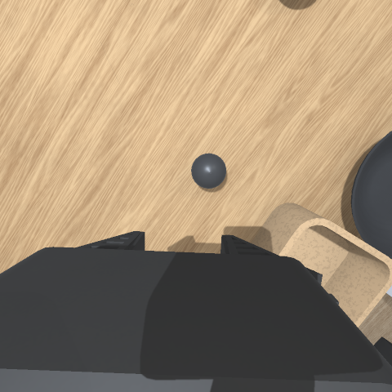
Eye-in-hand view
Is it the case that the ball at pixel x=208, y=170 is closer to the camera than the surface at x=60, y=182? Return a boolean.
True
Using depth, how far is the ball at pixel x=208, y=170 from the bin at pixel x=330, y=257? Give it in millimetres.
229 millimetres.
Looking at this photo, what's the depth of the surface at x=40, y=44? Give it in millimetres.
260 millimetres.
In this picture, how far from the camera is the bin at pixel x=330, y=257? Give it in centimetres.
32.4 centimetres.
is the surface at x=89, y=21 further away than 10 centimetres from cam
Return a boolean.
True
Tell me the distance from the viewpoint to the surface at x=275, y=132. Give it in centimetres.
28.8 centimetres.
